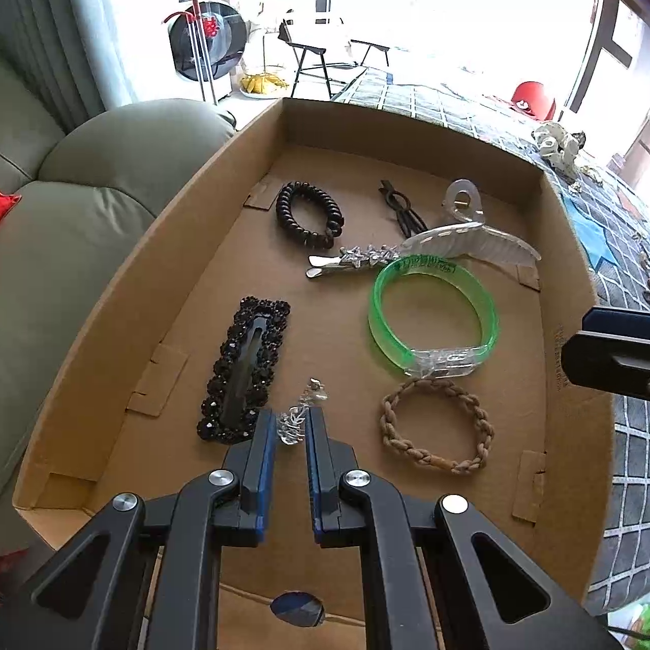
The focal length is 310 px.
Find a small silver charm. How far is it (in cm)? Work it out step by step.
Location: (289, 424)
Opposite edges: (283, 442), (318, 380)
Size in pixels = √((318 − 283)² + (442 − 380)²) = 71 px
Physical size ≈ 3.4 cm
Distance = focal length × physical size ÷ size in pixels = 310 × 3.4 ÷ 71 = 14.8 cm
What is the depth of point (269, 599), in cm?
10.3
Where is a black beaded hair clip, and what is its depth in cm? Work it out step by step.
Location: (244, 369)
Opposite edges: (215, 362), (272, 378)
Size in pixels = √((272 − 215)² + (378 − 362)²) = 59 px
Physical size ≈ 2.9 cm
Distance = focal length × physical size ÷ size in pixels = 310 × 2.9 ÷ 59 = 15.2 cm
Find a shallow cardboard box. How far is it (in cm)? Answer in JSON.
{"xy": [149, 343], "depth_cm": 15.1}
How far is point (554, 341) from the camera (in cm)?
14.7
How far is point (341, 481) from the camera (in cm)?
7.9
